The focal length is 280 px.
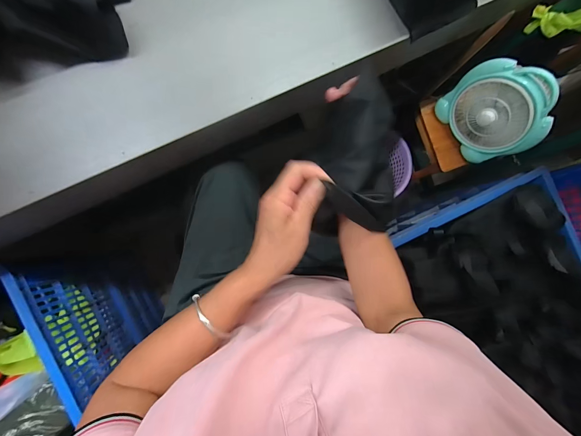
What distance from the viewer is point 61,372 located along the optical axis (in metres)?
0.49

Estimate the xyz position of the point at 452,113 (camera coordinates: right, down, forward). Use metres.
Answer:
(0.454, -0.294, 0.775)

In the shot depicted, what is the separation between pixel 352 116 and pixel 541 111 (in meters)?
0.59

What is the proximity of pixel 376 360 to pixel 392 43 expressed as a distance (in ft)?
1.66

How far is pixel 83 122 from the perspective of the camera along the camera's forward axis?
0.39 metres

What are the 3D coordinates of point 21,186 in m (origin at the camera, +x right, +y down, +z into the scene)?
(-0.377, -0.045, 0.386)

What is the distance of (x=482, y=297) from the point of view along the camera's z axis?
27.45 inches

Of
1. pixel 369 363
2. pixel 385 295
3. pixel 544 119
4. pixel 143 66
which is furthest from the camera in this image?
pixel 544 119

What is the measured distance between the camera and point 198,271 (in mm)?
469

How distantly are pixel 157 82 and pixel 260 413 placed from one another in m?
0.46

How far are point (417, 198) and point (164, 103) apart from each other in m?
1.15

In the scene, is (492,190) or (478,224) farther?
(492,190)

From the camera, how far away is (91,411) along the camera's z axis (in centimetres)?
28.9

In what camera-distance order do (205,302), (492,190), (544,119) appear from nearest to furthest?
(205,302) < (544,119) < (492,190)

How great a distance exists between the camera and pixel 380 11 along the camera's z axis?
0.47m

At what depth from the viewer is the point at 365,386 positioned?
220mm

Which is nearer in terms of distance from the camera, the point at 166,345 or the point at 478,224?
the point at 166,345

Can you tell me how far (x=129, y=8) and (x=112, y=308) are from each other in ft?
2.32

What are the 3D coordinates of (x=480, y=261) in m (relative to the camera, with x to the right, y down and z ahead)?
(0.493, 0.113, 0.715)

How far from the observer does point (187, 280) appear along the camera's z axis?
18.22 inches

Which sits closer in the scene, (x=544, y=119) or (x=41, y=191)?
(x=41, y=191)

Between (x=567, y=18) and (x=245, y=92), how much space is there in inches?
27.59

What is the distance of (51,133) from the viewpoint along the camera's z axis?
0.38 metres
